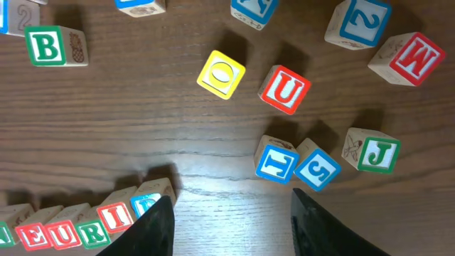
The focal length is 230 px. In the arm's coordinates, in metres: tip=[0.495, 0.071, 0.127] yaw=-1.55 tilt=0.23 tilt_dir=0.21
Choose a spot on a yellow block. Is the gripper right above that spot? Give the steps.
Yellow block: pixel (221, 75)
Where the gripper would land: (232, 136)
Error right in the picture ~ -0.008 m
Error up in the picture ~ 0.057 m
Picture right, in the arm's axes = (cos(yaw), sin(yaw)) = (cos(-1.55), sin(-1.55)) = (0.021, -1.000)
Picture up, in the arm's axes = (-sin(yaw), cos(yaw)) = (1.000, 0.021)
Move = error right * picture right + error up * picture up = -0.008 * (0.021, -1.000) + 0.057 * (1.000, 0.021) = (0.057, 0.009) m
New position = tip + move = (0.495, 0.071) + (0.057, 0.009) = (0.552, 0.080) m
Length of the move = sqrt(0.057**2 + 0.009**2) = 0.058 m
Lined up (within 0.02 m)? 0.058 >= 0.02, so no
